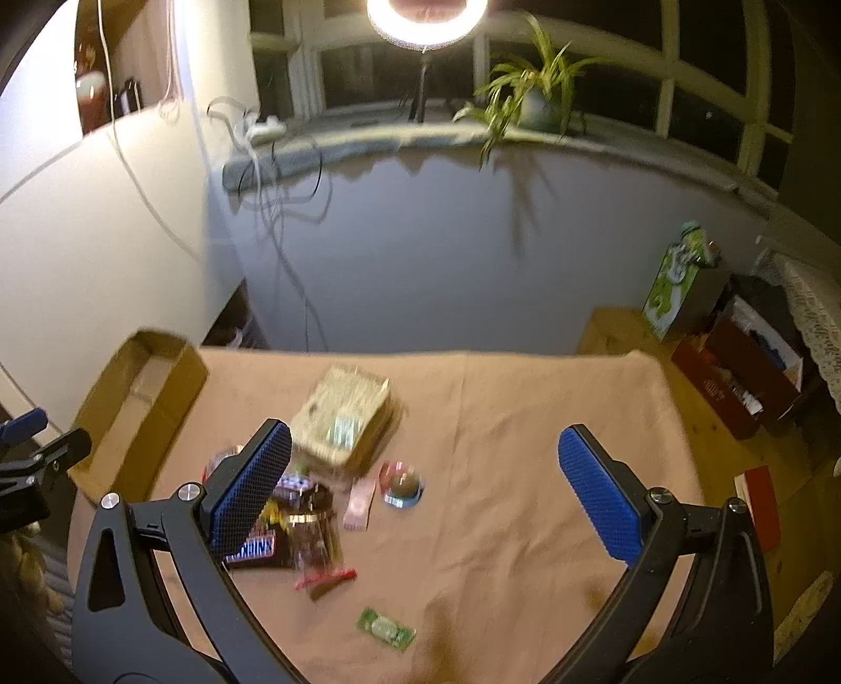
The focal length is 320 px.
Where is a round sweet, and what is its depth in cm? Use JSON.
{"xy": [401, 486], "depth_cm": 27.1}
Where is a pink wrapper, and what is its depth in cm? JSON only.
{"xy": [360, 502], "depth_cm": 26.6}
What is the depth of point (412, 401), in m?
0.34
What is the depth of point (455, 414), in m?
0.33
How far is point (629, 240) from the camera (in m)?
0.62
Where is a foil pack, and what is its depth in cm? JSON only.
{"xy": [344, 415], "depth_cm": 30.3}
